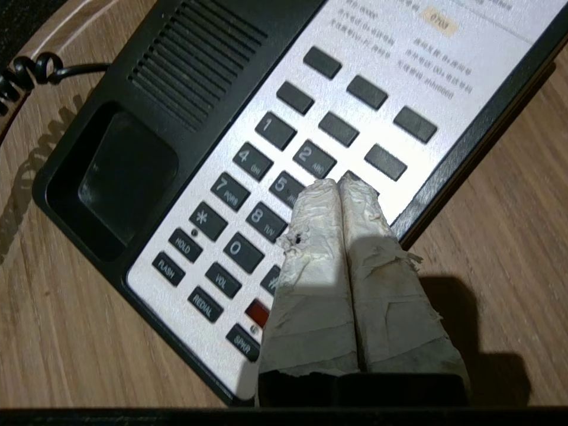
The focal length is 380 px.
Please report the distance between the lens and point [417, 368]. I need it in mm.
Its depth is about 66 millimetres.
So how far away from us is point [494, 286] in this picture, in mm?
It's about 167 millimetres away.
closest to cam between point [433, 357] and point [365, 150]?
Should be point [433, 357].
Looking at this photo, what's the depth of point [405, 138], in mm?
It's 139 millimetres away.
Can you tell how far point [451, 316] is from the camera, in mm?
The depth is 170 millimetres.
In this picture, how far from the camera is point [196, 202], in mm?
164 millimetres, roughly.
